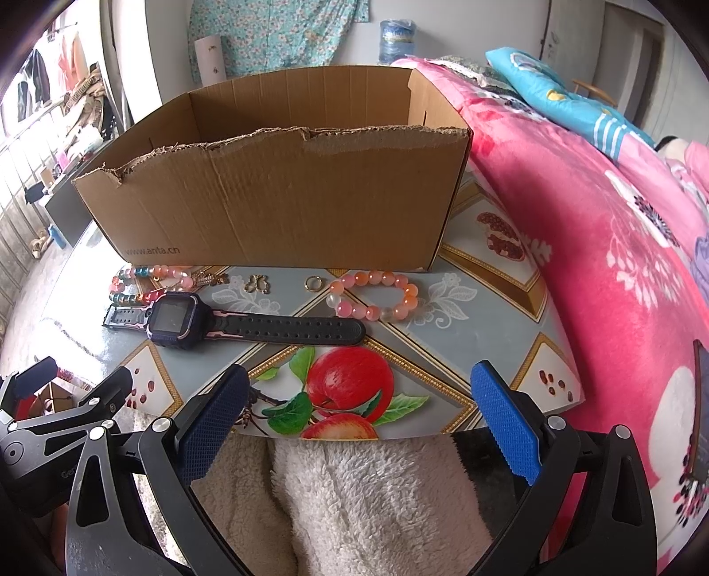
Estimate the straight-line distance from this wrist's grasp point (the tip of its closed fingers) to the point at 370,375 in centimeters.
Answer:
2.7

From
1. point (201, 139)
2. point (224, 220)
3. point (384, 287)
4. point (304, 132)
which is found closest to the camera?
point (304, 132)

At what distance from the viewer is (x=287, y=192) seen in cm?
14.1

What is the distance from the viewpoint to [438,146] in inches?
4.47

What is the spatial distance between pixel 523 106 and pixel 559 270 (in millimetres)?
543

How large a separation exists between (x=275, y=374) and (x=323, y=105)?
0.314 metres

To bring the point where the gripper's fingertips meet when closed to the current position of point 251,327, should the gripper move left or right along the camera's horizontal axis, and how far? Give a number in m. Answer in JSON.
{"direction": "left", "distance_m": 0.072}

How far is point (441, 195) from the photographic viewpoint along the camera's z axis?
5.40 inches

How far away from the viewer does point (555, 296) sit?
233 millimetres

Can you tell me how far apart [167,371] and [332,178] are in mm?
166

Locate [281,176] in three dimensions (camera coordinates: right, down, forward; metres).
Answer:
(-0.043, -0.061, 0.132)

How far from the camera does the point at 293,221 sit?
0.160 m

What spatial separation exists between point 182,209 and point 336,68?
25.0cm

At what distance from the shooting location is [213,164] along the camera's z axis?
0.401ft

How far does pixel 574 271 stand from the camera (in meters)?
0.210

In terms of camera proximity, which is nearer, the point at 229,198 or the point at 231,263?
the point at 229,198

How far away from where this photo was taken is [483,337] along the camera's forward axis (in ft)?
0.551

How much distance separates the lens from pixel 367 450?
13.8 centimetres

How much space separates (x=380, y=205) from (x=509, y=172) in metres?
0.272

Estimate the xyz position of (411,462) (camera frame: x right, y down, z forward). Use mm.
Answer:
(29, 102, 139)

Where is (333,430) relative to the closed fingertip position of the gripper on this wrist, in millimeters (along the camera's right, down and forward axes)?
(-17, 40, 6)

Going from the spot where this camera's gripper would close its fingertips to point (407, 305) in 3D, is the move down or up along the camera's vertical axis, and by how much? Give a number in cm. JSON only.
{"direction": "up", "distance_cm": 2.8}

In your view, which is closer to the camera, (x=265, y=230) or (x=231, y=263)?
(x=265, y=230)

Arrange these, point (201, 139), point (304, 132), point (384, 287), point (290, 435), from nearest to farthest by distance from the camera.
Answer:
point (304, 132) < point (290, 435) < point (384, 287) < point (201, 139)

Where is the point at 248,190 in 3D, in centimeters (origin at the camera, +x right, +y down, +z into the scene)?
(-6.5, -5.8, 13.9)

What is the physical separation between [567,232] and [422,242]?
0.191m

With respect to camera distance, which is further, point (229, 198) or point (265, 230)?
point (265, 230)
